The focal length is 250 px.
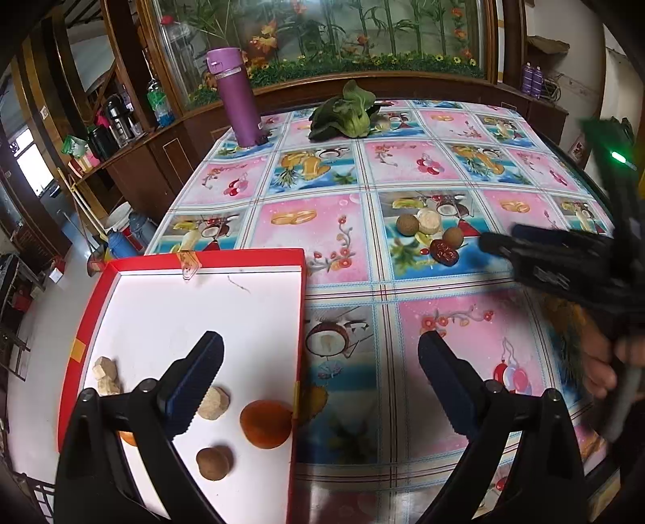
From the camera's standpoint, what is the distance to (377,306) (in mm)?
199

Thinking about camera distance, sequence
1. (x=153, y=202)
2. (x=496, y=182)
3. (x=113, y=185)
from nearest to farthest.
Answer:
1. (x=496, y=182)
2. (x=153, y=202)
3. (x=113, y=185)

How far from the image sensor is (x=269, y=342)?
7.43 inches

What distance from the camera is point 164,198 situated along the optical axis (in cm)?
128.7

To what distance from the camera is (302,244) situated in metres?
0.255

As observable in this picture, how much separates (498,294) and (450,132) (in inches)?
14.33

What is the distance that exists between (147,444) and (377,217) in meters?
0.267

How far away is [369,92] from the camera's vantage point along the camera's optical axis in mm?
364

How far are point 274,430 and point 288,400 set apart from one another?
3.5 cm

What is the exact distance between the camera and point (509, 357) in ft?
0.479

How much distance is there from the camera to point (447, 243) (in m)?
0.209

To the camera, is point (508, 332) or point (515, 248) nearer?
point (515, 248)

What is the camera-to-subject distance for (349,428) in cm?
14.3

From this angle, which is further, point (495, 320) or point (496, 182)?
point (496, 182)

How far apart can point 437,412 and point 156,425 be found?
16.7 cm

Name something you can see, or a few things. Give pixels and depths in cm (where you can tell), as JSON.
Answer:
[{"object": "pale chunk", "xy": [214, 404], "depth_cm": 14.5}, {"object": "red tray", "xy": [297, 323]}, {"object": "brown round fruit", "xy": [215, 464], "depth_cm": 11.4}, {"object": "desk", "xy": [464, 331], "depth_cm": 17.0}, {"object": "orange", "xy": [266, 423], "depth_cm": 12.4}, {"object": "leafy green vegetable", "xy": [343, 113], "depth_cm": 34.3}]

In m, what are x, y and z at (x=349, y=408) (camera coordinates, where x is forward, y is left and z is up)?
(0.152, -0.021, -0.099)

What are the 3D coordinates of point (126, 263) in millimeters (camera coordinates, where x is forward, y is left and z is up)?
(237, 238, 3)
